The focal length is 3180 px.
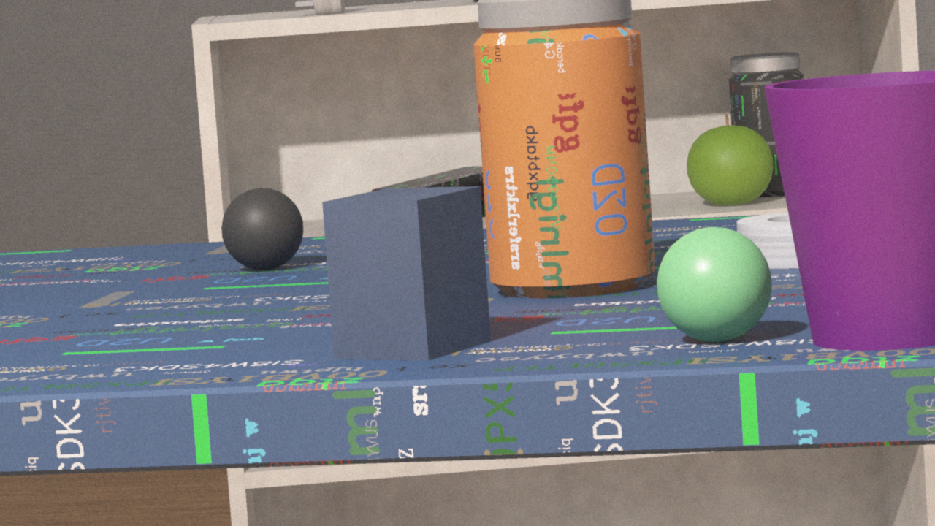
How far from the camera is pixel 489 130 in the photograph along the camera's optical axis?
1.36 meters

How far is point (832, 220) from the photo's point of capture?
1133mm

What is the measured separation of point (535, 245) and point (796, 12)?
5.289 feet

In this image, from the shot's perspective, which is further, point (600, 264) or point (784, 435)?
point (600, 264)

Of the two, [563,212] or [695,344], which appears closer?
[695,344]

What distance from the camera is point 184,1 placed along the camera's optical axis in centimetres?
551.9

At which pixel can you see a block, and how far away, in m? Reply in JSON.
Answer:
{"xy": [407, 273], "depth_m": 1.193}

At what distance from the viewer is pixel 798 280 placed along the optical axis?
1.36m

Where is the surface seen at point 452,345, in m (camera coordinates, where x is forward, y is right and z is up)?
(1.208, -0.006, -0.031)

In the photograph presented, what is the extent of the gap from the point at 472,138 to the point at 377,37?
127mm

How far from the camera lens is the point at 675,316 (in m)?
1.18

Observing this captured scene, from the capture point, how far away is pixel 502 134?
1.35 metres

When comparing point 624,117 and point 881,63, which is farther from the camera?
point 881,63

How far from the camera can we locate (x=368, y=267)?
47.29 inches

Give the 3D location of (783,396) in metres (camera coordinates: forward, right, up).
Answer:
(1.118, 0.111, -0.047)

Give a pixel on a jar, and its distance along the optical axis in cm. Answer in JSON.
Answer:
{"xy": [563, 147], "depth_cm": 133.9}

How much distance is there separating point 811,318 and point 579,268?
0.662 ft

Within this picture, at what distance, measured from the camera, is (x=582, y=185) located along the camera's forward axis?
134.1 cm

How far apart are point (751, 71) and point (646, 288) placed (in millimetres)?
1472
